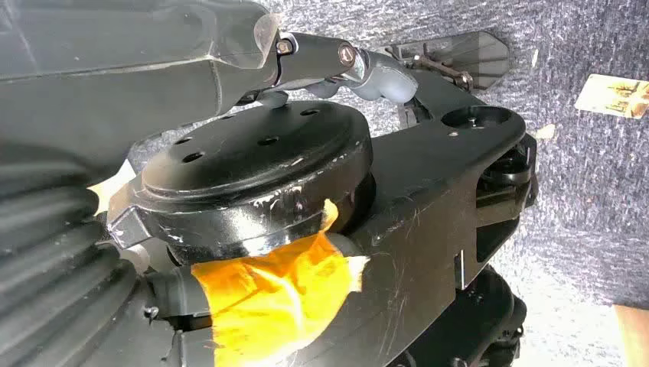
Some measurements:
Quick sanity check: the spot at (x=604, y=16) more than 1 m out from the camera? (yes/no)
No
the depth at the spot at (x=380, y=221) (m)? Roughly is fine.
0.16
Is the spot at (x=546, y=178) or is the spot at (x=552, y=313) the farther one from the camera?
spot at (x=552, y=313)
